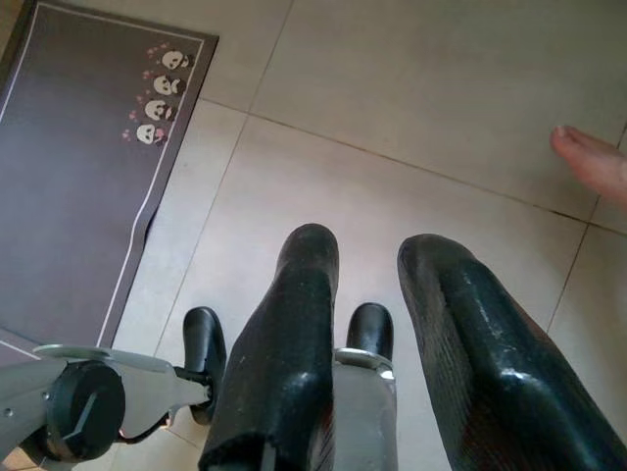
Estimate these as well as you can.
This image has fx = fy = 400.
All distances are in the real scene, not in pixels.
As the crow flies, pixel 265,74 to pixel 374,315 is 457 mm.
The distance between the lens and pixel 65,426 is 312 mm.
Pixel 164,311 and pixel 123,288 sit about 91 mm from each other.
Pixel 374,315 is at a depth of 616 mm.
